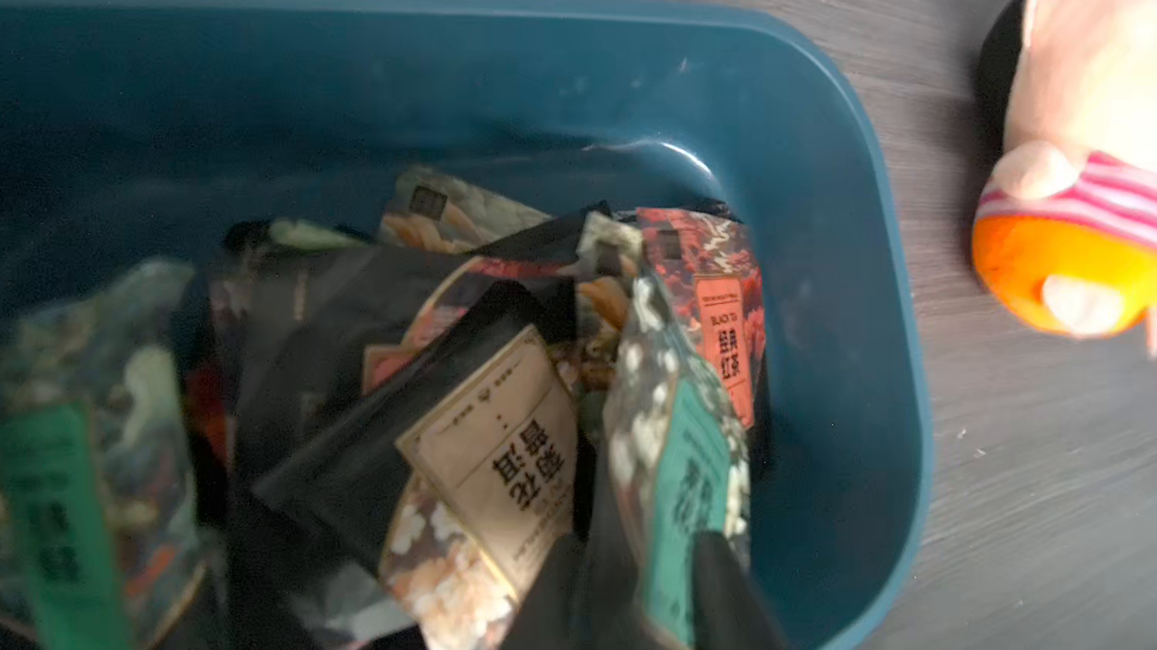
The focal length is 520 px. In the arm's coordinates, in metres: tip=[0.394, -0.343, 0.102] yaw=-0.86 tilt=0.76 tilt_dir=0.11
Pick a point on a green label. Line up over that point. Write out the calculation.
Green label: at (41, 441)
Where the gripper would land: (509, 478)
Offset right in the picture ≈ -0.093 m
Offset up in the picture ≈ 0.024 m
Picture right, in the arm's axes = (cos(yaw), sin(yaw)) = (cos(-0.86), sin(-0.86)) = (0.652, -0.758)
Picture up, in the arm's axes = (-sin(yaw), cos(yaw)) = (0.758, 0.652)
Move = offset right × picture right + offset up × picture up = -0.093 × (0.652, -0.758) + 0.024 × (0.758, 0.652) = (-0.042, 0.086) m
Target = tip + move = (0.394, -0.343) + (-0.042, 0.086) = (0.352, -0.257) m
Distance to move = √((-0.042)² + 0.086²) = 0.096 m
Lined up before moving (within 0.02 m)? 0.096 ≥ 0.02, so no
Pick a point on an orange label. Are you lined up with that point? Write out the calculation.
Orange label: at (721, 292)
Where the gripper would land: (509, 478)
Offset right in the picture ≈ 0.052 m
Offset up in the picture ≈ 0.054 m
Picture right, in the arm's axes = (cos(yaw), sin(yaw)) = (cos(-0.86), sin(-0.86)) = (0.652, -0.758)
Picture up, in the arm's axes = (-sin(yaw), cos(yaw)) = (0.758, 0.652)
Move = offset right × picture right + offset up × picture up = 0.052 × (0.652, -0.758) + 0.054 × (0.758, 0.652) = (0.075, -0.004) m
Target = tip + move = (0.394, -0.343) + (0.075, -0.004) = (0.469, -0.347) m
Distance to move = √(0.075² + (-0.004)²) = 0.075 m
Lined up (within 0.02 m)? 0.075 ≥ 0.02, so no
